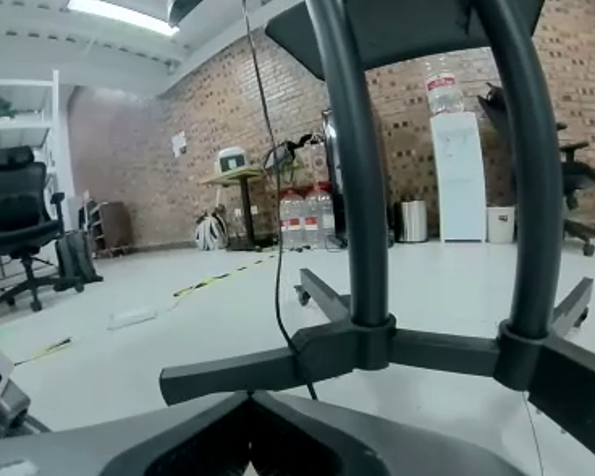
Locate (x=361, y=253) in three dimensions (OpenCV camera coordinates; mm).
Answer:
(79, 18, 300)

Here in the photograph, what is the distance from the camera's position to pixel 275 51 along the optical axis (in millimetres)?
2295

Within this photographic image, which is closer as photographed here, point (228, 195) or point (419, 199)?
point (419, 199)

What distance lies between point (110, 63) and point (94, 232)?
3.544 m

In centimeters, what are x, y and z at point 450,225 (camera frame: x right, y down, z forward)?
(102.0, -10.1, 155.6)

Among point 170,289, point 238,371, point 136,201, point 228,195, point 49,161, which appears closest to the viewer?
point 238,371

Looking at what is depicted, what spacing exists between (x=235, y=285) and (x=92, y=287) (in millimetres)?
1187

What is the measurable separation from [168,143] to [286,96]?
2.000 m

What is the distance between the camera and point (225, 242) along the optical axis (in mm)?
2772

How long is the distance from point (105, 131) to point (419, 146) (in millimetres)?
5599

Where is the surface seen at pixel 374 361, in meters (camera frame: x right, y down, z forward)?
(0.107, 0.159, 0.295)

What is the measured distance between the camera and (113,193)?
421.2 centimetres

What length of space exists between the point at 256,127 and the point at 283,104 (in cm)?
39.3

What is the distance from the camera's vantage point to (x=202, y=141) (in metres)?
2.927

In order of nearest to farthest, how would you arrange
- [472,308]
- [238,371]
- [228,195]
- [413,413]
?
[238,371] → [413,413] → [472,308] → [228,195]

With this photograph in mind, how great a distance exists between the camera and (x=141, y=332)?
0.592 metres

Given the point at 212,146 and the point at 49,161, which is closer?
the point at 49,161

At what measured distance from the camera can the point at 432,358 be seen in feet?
0.885

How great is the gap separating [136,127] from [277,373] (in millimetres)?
4760

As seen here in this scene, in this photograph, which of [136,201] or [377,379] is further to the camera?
[136,201]

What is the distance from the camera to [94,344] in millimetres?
506

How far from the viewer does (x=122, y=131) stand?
3.756m

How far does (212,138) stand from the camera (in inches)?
112.28
